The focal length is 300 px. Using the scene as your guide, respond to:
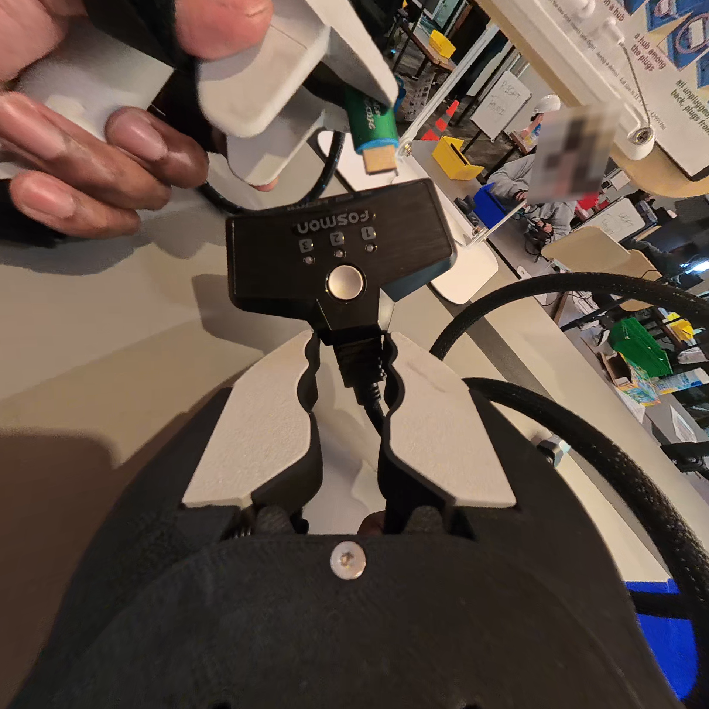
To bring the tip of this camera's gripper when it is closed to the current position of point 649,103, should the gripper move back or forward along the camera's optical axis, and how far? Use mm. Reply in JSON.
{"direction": "forward", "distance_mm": 94}

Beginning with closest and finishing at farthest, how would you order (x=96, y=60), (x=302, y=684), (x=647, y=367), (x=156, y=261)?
(x=302, y=684), (x=96, y=60), (x=156, y=261), (x=647, y=367)

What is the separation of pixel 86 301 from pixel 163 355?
40mm

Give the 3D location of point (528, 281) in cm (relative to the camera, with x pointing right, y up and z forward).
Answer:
(6.9, 2.9, 11.8)

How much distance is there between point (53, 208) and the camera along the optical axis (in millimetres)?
102

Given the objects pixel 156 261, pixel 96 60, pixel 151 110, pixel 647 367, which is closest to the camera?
pixel 96 60

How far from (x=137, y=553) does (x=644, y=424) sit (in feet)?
6.564

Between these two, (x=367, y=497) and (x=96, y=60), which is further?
(x=367, y=497)

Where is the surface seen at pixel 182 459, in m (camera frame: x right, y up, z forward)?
(-0.042, -0.025, 0.072)

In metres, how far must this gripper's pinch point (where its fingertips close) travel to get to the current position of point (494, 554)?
0.106

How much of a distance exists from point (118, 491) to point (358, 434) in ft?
0.366

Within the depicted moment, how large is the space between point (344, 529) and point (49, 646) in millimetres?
120

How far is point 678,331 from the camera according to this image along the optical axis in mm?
3021

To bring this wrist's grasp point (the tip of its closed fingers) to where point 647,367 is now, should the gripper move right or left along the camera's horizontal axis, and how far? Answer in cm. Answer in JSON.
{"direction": "right", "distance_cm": 159.9}

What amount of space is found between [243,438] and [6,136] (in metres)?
0.122

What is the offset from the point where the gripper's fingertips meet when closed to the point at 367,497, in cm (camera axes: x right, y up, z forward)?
(0.8, -8.6, 1.7)

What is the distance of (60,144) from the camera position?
9.7 centimetres

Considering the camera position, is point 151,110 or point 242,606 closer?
point 242,606

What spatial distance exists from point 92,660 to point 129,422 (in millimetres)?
102

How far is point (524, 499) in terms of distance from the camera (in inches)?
2.48

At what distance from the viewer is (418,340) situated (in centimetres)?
24.2

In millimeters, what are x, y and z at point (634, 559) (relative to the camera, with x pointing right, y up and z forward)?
(244, -179, 259)

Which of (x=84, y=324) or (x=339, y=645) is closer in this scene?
(x=339, y=645)

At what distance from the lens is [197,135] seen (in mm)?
138

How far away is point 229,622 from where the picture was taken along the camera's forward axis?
0.141 ft

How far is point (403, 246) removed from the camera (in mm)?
126

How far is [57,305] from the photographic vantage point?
128 mm
